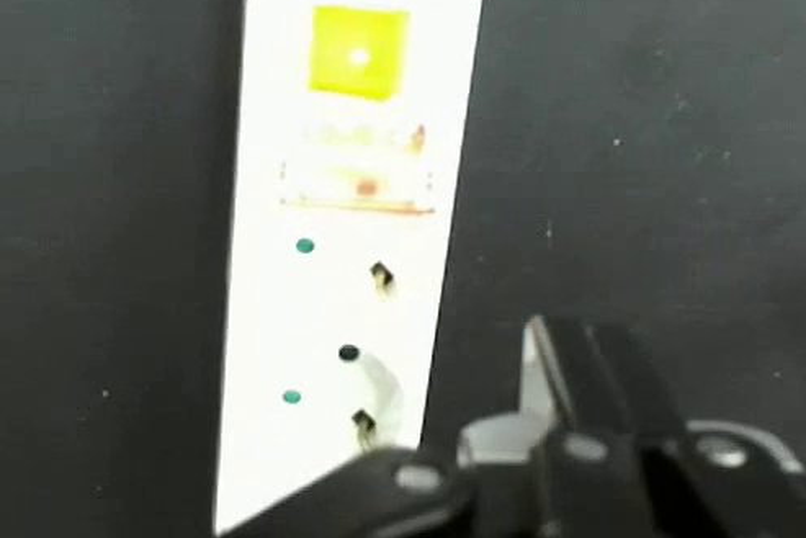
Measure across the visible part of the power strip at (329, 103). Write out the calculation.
True size ≈ 5.3 cm
Edges: (240, 98), (464, 111)
Size in the image = √((464 − 240)² + (111 − 98)²) = 224 px
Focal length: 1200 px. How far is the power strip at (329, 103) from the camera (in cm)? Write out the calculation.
Depth = focal length × true size ÷ size in the image = 1200 × 5.3 ÷ 224 = 28.4 cm
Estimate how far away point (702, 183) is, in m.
0.32
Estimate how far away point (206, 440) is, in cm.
34.1
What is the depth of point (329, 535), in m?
0.11
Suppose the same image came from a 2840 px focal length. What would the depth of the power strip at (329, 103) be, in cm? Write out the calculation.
Depth = focal length × true size ÷ size in the image = 2840 × 5.3 ÷ 224 = 67.2 cm
